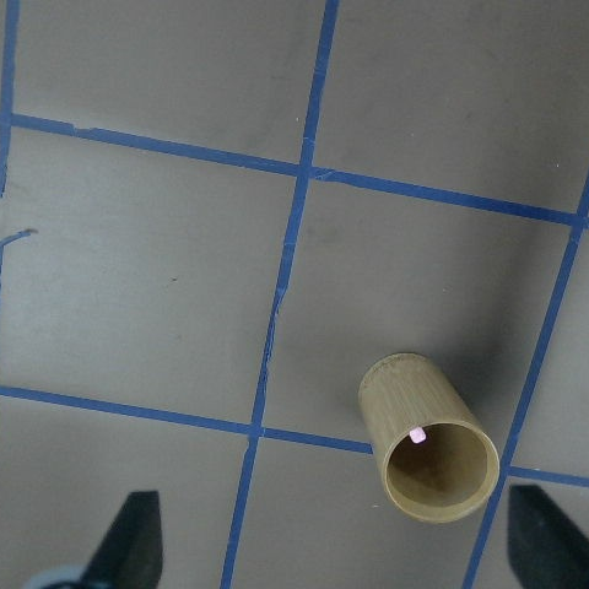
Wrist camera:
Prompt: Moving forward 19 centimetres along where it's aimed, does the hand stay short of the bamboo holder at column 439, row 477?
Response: yep

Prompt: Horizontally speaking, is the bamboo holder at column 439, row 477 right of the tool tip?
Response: yep

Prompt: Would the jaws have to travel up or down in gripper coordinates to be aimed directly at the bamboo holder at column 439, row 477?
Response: down

